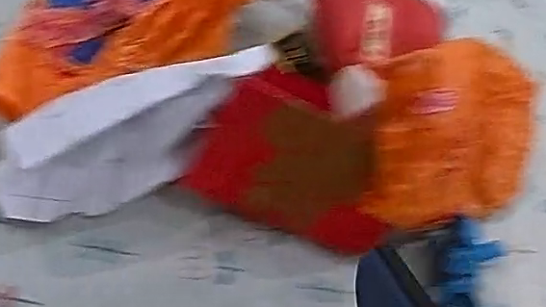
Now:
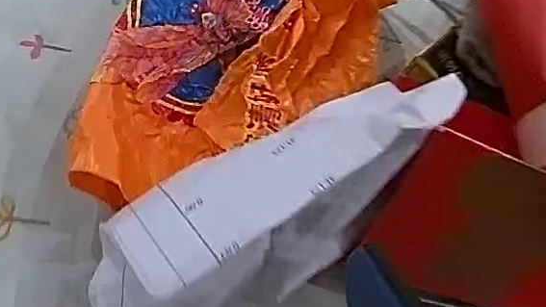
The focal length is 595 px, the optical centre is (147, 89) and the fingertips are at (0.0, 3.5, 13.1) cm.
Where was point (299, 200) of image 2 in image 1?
[124, 116]
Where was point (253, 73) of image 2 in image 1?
[127, 44]
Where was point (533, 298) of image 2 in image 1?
[342, 231]
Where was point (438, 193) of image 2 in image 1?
[244, 131]
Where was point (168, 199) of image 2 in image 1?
[40, 114]
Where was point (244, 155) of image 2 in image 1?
[95, 88]
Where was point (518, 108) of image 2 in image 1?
[328, 76]
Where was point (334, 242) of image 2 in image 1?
[168, 163]
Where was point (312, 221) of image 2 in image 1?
[144, 140]
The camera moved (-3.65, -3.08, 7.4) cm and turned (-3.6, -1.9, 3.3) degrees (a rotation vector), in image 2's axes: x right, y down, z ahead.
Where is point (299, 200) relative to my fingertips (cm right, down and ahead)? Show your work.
In image 1: (124, 116)
Lens distortion: small
With the camera's turn undone = (124, 116) rotated by (3.6, 1.9, -3.3) degrees = (144, 79)
Disparity in x = 144 - 299 = -155 px
Pixels from centre = 144 - 147 = -3 px
Depth = (focal length * move right - pixels from centre * move ahead) / disparity = (595 * (-3.65) - (-3) * 7.4) / (-155) = (-2171.75 - (-22.2)) / (-155) = -2149.55 / (-155) = 13.9 cm
Right of the camera ~ 3.7 cm
Down from the camera ~ 2.7 cm
From the fingertips = (right, down, depth) - fingertips = (3.7, 2.7, 13.9) - (0.0, 3.5, 13.1) = (3.7, -0.8, 0.8) cm
If I closed now, would that point be between the fingertips? maybe
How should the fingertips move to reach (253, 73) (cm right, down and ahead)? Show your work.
In image 1: (127, 44)
Lens distortion: small
With the camera's turn undone = (127, 44) rotated by (3.6, 1.9, -3.3) degrees = (143, 7)
Disparity in x = 143 - 253 = -110 px
Pixels from centre = 143 - 147 = -4 px
Depth = (focal length * move right - pixels from centre * move ahead) / disparity = (595 * (-3.65) - (-4) * 7.4) / (-110) = (-2171.75 - (-29.6)) / (-110) = -2142.15 / (-110) = 19.5 cm
Right of the camera = (x - centre x) * depth / focal length = (253 - 147) * 19.5 / 595 = 3.5 cm
Down from the camera = (y - centre y) * depth / focal length = (73 - 89) * 19.5 / 595 = -0.5 cm
From the fingertips = (right, down, depth) - fingertips = (3.5, -0.5, 19.5) - (0.0, 3.5, 13.1) = (3.5, -4.0, 6.4) cm
If I closed now, would that point be between the fingertips? no
